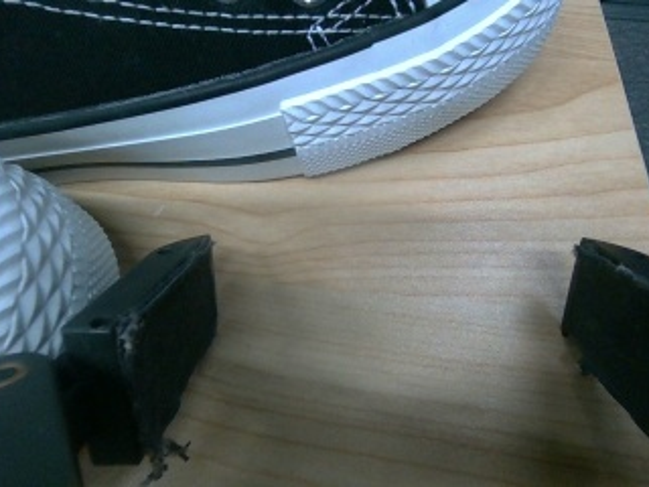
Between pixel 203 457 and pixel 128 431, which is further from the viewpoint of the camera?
pixel 203 457

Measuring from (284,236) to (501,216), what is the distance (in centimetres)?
5.6

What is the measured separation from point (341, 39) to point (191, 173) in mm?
51

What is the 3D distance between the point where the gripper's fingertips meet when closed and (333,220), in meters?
0.017

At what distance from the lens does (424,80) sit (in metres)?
0.099

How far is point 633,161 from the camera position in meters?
0.117

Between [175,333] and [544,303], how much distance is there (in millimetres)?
80

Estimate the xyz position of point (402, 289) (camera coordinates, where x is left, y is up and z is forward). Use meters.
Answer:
(-0.019, -0.011, 0.104)

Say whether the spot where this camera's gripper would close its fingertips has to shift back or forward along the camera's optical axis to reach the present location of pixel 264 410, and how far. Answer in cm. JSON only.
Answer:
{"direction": "back", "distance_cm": 1.9}

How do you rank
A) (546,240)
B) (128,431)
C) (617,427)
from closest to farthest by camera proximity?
(128,431)
(617,427)
(546,240)

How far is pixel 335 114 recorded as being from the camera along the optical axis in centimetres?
10.0

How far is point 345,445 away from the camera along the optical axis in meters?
0.089

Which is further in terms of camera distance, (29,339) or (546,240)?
(546,240)

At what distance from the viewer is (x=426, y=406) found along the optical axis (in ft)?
0.299

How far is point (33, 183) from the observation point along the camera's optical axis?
0.272ft

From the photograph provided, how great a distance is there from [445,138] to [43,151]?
100 millimetres

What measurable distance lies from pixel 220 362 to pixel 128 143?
5.3 cm

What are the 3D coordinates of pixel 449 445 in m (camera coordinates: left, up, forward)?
(-0.025, -0.041, 0.088)

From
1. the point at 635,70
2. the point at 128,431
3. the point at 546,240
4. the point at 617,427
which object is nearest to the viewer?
the point at 128,431

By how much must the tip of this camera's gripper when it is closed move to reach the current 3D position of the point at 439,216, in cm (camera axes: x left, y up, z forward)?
(-1.5, 1.3, 0.1)

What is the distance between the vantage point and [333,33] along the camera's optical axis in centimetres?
9.5

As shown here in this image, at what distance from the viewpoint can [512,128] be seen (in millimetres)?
125

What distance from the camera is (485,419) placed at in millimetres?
89

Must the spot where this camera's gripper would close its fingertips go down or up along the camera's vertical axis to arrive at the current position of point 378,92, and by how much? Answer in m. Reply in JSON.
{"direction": "up", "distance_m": 0.040}

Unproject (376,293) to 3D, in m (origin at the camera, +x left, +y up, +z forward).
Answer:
(-0.012, -0.012, 0.104)

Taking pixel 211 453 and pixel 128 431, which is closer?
pixel 128 431
